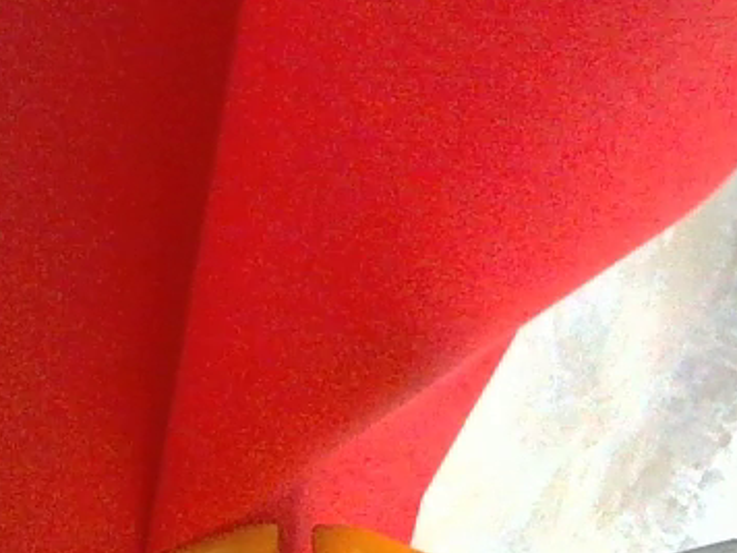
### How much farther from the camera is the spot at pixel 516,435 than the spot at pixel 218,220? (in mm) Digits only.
69

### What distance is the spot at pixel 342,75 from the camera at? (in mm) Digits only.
87

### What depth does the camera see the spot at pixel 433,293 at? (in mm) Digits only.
107

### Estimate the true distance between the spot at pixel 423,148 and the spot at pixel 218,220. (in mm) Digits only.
29

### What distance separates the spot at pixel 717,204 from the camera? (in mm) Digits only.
206

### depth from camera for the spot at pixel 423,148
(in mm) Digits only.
98

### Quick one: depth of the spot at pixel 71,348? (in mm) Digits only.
68

